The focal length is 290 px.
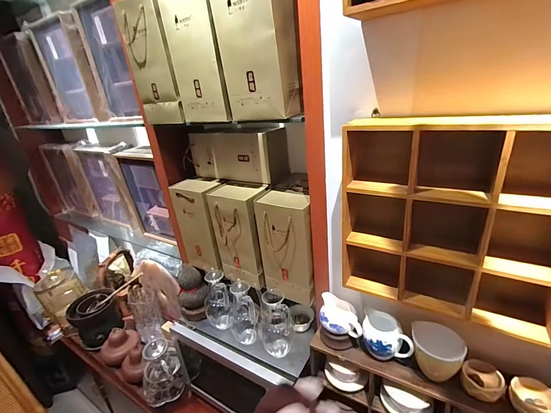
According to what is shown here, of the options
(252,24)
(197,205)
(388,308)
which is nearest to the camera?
(252,24)

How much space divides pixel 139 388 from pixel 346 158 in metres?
1.073

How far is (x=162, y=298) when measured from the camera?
4.099 feet

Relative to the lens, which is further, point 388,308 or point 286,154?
point 286,154

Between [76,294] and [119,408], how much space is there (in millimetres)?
601

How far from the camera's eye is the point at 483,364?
496 mm

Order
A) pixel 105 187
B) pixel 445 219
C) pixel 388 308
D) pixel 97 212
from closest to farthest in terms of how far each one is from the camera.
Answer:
pixel 445 219 < pixel 388 308 < pixel 105 187 < pixel 97 212

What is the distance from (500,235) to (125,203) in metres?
1.277

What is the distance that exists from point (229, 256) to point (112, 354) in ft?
2.588

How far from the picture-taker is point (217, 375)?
1226 millimetres

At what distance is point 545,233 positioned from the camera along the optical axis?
0.409 meters

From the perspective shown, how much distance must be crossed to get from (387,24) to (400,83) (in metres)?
0.083

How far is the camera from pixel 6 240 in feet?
5.069

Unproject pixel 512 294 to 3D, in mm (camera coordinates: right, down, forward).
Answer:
(390, 145, 470)

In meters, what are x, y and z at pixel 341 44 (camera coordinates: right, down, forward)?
(0.104, -0.254, 0.448)

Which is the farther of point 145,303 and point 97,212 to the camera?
point 97,212

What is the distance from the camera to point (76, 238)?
1.431 metres

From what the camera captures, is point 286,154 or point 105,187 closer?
point 286,154

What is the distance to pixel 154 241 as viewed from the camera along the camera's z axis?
1.371m

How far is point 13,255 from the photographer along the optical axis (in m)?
1.650

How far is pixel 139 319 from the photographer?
46.26 inches

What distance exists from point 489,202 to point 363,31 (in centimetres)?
29.9

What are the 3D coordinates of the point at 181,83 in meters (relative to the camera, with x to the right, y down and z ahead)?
(-0.210, -0.274, 0.636)
